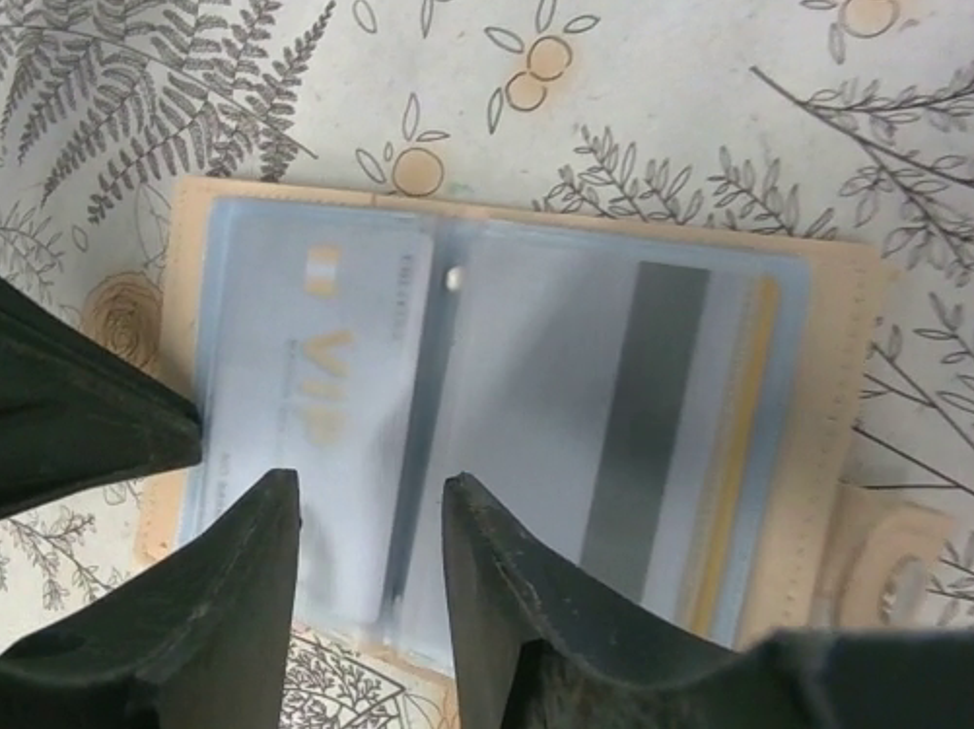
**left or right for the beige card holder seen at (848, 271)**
right

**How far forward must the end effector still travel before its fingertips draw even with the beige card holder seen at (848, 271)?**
29 millimeters

